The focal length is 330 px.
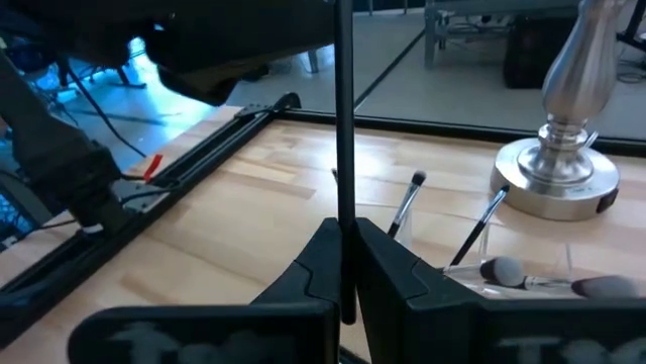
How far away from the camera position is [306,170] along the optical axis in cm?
52.8

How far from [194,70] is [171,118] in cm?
331.4

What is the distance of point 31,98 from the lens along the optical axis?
359 mm

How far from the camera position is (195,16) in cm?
13.9

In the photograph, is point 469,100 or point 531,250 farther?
point 469,100

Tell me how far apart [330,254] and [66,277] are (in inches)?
18.07

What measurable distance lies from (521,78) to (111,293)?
9.128ft

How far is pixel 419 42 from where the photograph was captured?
3.712 m

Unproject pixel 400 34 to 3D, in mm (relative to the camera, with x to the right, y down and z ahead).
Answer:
(974, -1779, 3993)

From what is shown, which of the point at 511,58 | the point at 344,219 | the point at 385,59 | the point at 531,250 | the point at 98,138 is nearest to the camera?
the point at 344,219

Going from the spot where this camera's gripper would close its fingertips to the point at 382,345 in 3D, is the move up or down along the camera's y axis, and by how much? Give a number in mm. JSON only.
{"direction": "down", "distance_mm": 19}

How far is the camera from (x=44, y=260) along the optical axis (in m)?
0.431

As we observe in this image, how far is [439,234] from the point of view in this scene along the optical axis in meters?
0.379

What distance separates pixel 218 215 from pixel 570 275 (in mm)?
422

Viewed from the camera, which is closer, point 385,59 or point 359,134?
point 359,134

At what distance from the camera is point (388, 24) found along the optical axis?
172.24 inches

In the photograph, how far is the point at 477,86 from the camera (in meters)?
2.595

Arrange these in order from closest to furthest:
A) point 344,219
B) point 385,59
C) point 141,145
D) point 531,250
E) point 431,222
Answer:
point 344,219 < point 531,250 < point 431,222 < point 141,145 < point 385,59

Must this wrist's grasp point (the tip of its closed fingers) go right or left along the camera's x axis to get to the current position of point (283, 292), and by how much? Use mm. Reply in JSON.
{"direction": "left", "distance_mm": 17}

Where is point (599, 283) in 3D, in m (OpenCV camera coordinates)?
(0.161, 0.060, 0.188)

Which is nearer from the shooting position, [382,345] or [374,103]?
[382,345]

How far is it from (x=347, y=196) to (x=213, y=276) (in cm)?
33.2

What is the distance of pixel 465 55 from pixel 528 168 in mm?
3237

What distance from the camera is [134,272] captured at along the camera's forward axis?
410 mm

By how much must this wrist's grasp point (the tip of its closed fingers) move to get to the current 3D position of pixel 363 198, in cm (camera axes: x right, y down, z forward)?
(4.9, 0.7, 34.2)

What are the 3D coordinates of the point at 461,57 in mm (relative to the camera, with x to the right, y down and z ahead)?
(1359, -1184, 3134)

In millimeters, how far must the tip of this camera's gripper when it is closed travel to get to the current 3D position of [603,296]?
174
